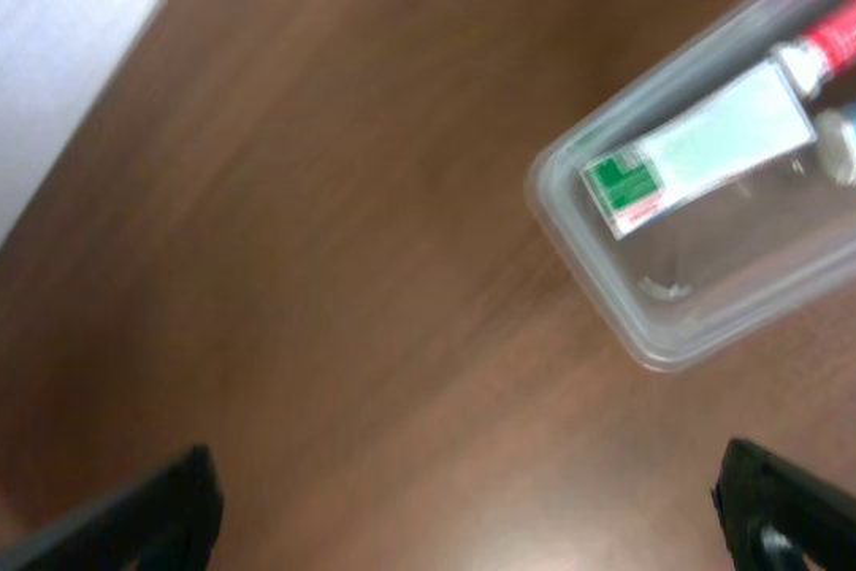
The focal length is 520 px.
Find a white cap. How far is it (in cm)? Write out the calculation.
Location: (801, 61)
Endpoints: (791, 44), (818, 88)
Apparent span = √((818 - 791)² + (88 - 44)²) = 52 px
Physical span ≈ 3.0 cm
Distance = focal length · physical span / apparent span = 520 · 3.0 / 52 = 30.0 cm
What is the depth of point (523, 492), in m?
0.40
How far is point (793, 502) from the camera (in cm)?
7.4
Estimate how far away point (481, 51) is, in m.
0.38
